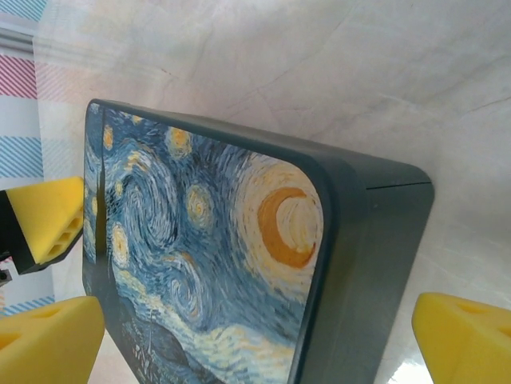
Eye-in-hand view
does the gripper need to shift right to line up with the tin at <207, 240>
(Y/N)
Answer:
N.
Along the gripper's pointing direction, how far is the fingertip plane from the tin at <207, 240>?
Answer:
Roughly 1.6 cm.
